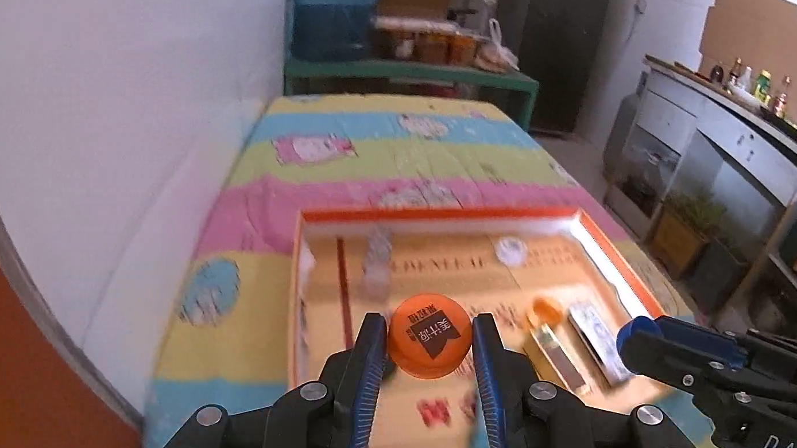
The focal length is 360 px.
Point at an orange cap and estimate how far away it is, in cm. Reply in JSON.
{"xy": [430, 337], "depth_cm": 11.7}
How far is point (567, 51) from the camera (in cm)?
191.0
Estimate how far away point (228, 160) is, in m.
0.406
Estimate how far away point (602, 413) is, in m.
0.071
